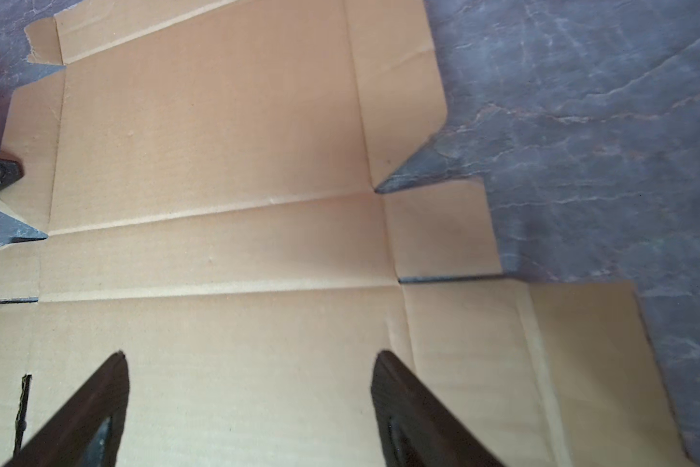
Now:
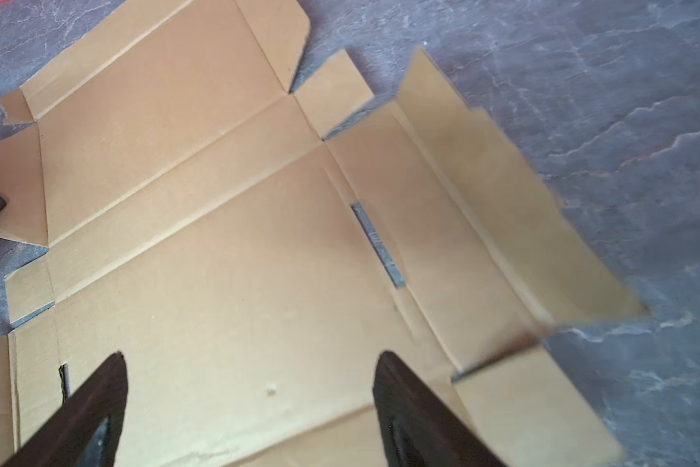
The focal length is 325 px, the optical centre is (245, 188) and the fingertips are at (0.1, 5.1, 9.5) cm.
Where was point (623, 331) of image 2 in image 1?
[659, 293]
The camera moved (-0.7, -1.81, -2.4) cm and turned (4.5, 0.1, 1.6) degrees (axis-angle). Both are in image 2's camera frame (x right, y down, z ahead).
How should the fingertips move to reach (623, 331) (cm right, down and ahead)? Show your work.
Same point in image 1: (659, 293)
Lens distortion: small
Corrected for the turn = (659, 293) rotated by (-4.5, -0.1, -1.6) degrees = (672, 310)
Shift in x = 672 - 623 = 49 px
Pixels from centre = 672 - 245 = 427 px
Depth = (focal length × move right - pixels from centre × move ahead) / shift = (325 × (-0.7) - 427 × (-2.4)) / 49 = (-227.5 - (-1024.8)) / 49 = 797.3 / 49 = 16.3 cm
Right of the camera ≈ 19.0 cm
Down from the camera ≈ 6.7 cm
Offset = (right, down, depth) - fingertips = (19.0, 6.7, 16.3) - (0.1, 5.1, 9.5) = (18.9, 1.6, 6.8) cm
Would closing now pinch that exact spot? no
